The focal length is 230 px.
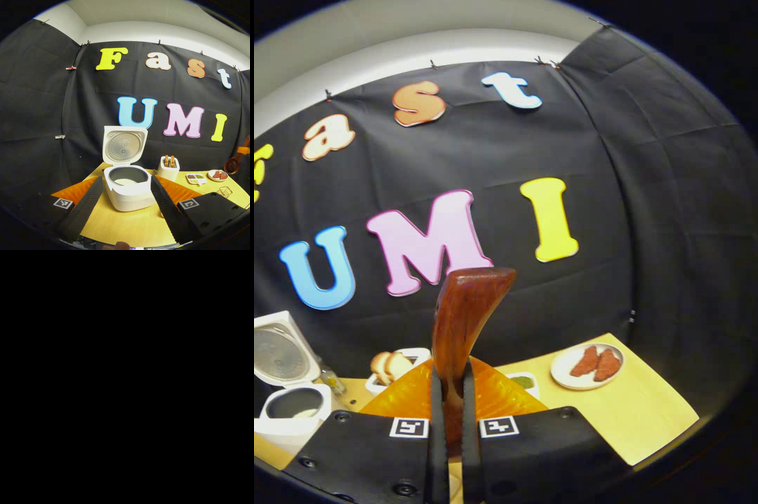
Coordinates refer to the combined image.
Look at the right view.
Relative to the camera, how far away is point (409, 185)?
635mm

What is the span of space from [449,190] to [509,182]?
0.651 ft

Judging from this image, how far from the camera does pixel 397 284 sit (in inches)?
25.94

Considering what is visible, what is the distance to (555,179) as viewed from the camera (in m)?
0.735

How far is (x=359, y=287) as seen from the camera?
63.9cm

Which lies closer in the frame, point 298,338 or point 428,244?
point 298,338

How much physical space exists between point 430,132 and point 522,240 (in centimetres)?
53.0

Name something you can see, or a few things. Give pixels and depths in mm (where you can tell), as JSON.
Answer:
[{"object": "spoon handle", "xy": [463, 315], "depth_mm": 96}, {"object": "plate", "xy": [588, 364], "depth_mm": 507}, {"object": "cooker", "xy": [291, 412]}]

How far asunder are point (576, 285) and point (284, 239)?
3.786ft

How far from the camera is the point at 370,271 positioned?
2.127 ft

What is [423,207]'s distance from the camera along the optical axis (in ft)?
2.146

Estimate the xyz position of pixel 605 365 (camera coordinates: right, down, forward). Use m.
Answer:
(0.286, 0.326, 0.477)

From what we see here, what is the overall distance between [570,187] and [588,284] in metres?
0.399

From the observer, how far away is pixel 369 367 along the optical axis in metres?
0.650

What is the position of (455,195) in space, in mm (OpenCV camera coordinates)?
(-153, -205, 670)

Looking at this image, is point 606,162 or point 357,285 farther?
point 606,162

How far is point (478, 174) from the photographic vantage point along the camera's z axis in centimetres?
68.2

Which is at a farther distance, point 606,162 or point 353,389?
point 606,162
